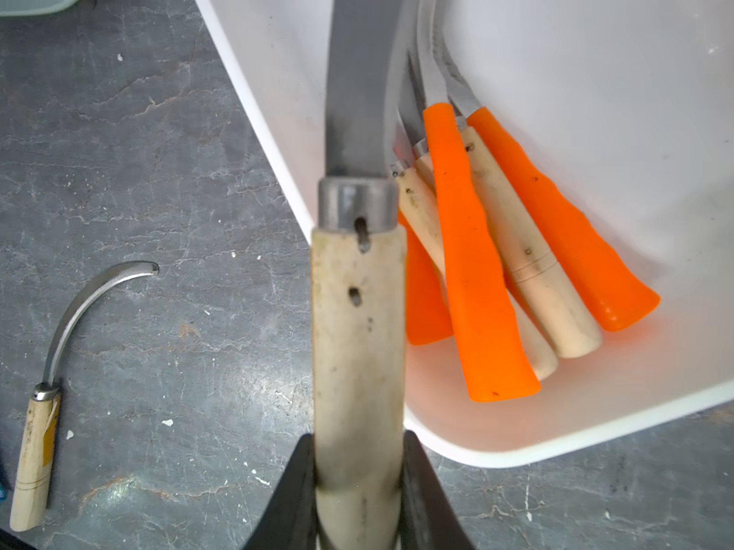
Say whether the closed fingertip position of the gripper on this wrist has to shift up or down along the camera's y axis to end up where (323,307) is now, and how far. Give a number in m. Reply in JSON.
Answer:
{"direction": "up", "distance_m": 0.044}

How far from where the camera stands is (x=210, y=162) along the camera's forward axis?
24.0cm

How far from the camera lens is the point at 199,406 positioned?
0.860ft

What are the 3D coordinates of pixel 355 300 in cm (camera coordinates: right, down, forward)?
(-0.2, 0.5, 6.1)

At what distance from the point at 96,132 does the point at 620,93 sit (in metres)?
0.387

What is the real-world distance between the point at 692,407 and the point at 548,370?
52 mm

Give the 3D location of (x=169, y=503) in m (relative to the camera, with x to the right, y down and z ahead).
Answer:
(-0.182, 0.196, 0.277)

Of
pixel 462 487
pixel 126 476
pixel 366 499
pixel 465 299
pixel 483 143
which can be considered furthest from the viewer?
pixel 126 476

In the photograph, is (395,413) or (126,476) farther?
(126,476)

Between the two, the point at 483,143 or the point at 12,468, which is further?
the point at 12,468

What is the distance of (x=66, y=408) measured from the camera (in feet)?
0.947

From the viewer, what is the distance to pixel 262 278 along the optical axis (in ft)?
0.792

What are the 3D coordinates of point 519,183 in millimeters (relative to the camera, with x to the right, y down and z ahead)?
(90, -51, 186)

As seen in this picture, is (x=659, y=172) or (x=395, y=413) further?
(x=659, y=172)

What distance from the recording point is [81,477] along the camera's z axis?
29.3 cm

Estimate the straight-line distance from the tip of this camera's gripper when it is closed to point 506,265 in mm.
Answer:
121

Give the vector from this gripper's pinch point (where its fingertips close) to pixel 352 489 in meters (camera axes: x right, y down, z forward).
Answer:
(-0.001, -0.006, -0.027)

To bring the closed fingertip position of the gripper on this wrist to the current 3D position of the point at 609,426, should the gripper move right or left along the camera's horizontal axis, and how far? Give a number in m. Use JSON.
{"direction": "right", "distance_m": 0.110}

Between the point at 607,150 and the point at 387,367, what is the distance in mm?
207

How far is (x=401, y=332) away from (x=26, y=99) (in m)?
0.402

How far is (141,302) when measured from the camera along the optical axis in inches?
10.34

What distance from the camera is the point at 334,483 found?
0.225 feet

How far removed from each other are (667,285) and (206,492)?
1.224 ft

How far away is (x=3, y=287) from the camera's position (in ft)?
0.948

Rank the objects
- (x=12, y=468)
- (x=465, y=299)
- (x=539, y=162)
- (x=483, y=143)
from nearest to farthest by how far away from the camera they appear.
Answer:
(x=465, y=299)
(x=483, y=143)
(x=539, y=162)
(x=12, y=468)

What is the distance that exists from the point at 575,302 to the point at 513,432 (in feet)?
0.225

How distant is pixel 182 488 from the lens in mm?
273
